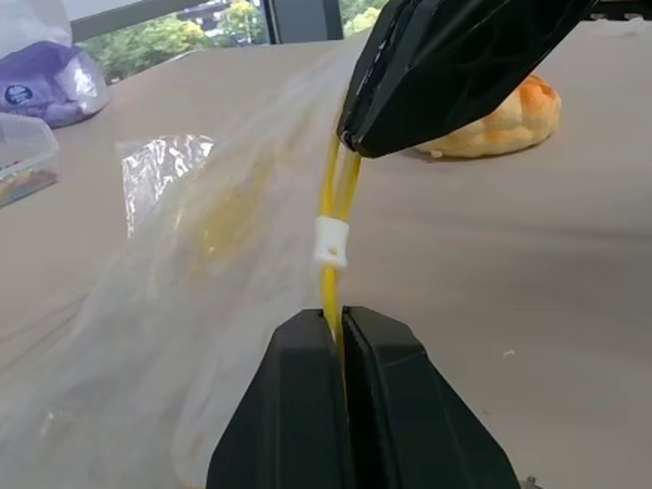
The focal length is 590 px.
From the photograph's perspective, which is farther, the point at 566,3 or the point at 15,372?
the point at 15,372

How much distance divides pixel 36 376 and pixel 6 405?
0.051 feet

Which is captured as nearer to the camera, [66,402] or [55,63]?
[66,402]

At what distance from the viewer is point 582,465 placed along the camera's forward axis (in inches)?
6.13

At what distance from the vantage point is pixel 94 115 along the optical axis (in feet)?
1.878

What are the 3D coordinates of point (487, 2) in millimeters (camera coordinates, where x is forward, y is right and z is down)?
(104, 27, -40)

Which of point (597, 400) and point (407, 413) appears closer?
point (407, 413)

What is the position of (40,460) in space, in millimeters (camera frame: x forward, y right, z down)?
(171, -88, 67)

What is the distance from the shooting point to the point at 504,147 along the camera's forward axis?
0.333 metres

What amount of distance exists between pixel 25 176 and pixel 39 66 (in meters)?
0.187

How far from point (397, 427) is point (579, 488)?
4.31 inches

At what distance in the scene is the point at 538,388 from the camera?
0.181m

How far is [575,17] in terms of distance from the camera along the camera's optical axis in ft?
0.364

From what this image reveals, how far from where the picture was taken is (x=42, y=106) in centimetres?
54.2

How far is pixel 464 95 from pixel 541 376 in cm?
11.0

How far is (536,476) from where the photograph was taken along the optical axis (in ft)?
0.506

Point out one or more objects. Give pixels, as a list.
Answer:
- bun [495,122]

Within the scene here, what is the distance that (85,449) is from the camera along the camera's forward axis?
0.173 metres
